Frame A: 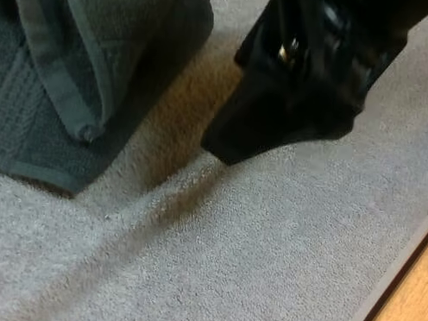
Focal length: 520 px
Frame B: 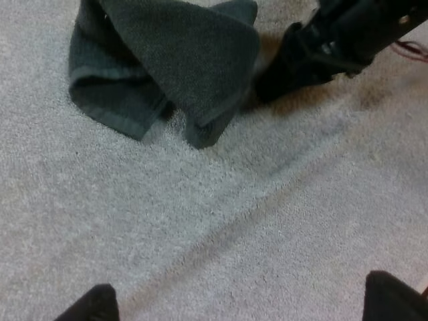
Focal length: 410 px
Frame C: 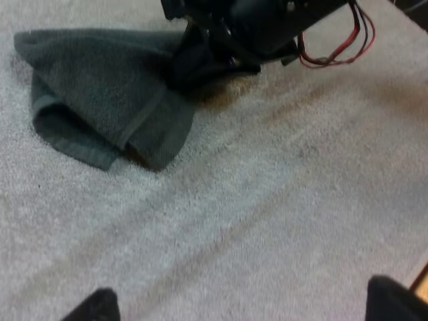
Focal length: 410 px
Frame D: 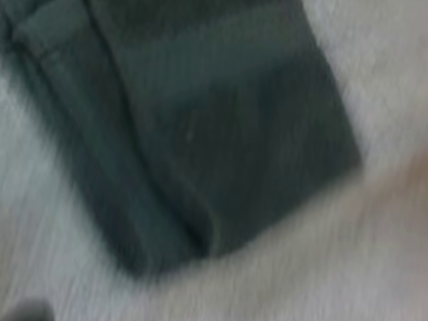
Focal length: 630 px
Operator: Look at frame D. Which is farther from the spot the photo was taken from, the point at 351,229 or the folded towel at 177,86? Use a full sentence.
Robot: For the point at 351,229 versus the folded towel at 177,86, the deeper object is the point at 351,229.
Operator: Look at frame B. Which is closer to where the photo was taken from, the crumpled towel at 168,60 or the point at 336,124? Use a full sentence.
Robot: Looking at the crumpled towel at 168,60 and the point at 336,124, the camera sits closer to the crumpled towel at 168,60.
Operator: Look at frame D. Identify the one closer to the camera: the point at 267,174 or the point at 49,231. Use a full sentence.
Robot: In the depth comparison of the point at 267,174 and the point at 49,231, the closer one is the point at 49,231.
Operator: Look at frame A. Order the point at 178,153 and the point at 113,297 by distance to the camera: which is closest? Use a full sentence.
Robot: In the comparison between the point at 178,153 and the point at 113,297, the closer to the camera is the point at 113,297.
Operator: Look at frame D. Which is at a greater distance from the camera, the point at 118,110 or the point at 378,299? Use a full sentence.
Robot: Given the point at 118,110 and the point at 378,299, the farther one from the lens is the point at 378,299.
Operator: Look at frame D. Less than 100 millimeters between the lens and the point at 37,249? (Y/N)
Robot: N
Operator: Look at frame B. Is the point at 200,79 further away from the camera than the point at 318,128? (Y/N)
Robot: N
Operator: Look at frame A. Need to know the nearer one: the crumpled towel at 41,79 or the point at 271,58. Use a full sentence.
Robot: Depth-wise, of the crumpled towel at 41,79 and the point at 271,58, the nearer is the point at 271,58.
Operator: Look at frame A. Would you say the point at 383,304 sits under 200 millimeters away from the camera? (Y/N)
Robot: N
